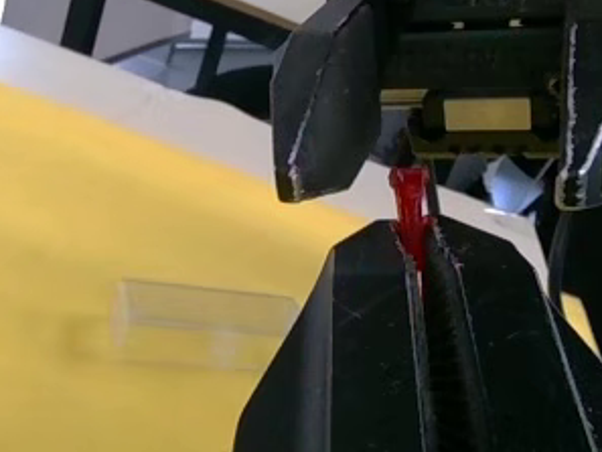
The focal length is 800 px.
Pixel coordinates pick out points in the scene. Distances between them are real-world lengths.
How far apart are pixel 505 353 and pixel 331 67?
0.08 metres

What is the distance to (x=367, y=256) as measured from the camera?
0.08m

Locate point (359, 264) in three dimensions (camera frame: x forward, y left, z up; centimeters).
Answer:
(8.0, -0.6, -0.4)

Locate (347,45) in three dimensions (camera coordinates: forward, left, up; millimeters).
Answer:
(145, -9, 33)

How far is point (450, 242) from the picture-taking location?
0.276 ft

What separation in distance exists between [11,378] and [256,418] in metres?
0.28

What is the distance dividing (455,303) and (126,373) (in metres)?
0.29

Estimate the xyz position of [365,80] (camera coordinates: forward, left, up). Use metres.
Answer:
(0.157, -0.013, 0.029)

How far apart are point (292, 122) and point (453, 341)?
0.204ft

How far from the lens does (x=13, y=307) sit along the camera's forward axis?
36.5 centimetres

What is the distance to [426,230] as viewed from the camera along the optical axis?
0.292 feet

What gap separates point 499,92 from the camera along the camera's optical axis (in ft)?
0.54

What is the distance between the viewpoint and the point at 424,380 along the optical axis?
0.07m

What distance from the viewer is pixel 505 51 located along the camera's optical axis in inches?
6.36

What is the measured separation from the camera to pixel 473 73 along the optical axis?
6.55 inches

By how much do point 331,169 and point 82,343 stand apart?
9.77 inches

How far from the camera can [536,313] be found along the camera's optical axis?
0.236 ft
